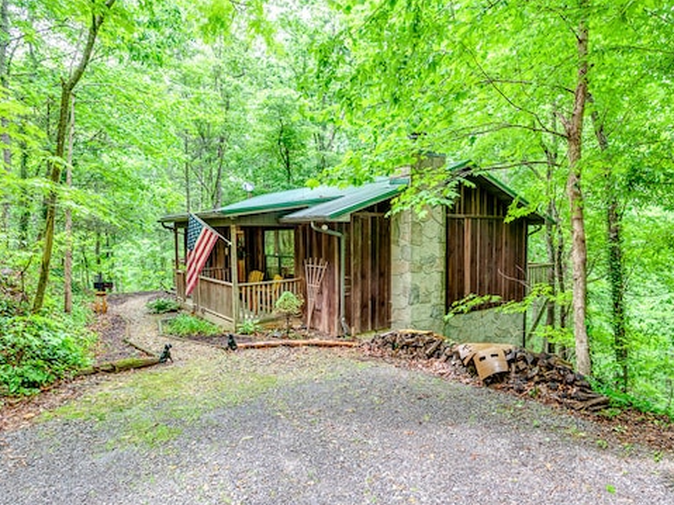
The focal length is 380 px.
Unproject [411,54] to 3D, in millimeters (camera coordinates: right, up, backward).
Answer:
(721, 1881, -3675)

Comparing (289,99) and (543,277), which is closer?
(543,277)

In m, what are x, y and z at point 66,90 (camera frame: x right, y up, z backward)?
(-3.79, 2.27, -5.66)

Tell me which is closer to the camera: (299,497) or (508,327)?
(299,497)

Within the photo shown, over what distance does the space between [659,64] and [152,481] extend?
6.38 meters

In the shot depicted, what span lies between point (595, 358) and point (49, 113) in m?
15.6

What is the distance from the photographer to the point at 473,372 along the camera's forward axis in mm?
5276

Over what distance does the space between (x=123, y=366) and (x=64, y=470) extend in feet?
9.54

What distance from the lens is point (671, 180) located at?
4.64m

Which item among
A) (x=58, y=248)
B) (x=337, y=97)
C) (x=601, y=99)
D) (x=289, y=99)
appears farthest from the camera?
(x=289, y=99)

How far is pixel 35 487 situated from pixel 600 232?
9.47 metres

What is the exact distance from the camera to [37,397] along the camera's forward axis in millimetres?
4623

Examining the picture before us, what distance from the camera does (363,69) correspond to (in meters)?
3.87

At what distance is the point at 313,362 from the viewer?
618 cm

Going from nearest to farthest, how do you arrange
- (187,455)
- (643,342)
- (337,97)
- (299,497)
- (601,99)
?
(299,497)
(187,455)
(337,97)
(601,99)
(643,342)

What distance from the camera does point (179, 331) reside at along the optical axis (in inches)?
332

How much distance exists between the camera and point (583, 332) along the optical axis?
4882mm

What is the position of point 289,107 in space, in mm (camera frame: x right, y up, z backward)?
(-2063, 6388, -17280)

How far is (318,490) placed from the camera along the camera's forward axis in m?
2.74

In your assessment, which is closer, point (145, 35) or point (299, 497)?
point (299, 497)

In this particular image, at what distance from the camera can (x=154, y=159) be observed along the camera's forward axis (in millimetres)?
10967

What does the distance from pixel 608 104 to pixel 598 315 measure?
4494mm

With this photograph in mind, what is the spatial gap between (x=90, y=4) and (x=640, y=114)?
7.24m
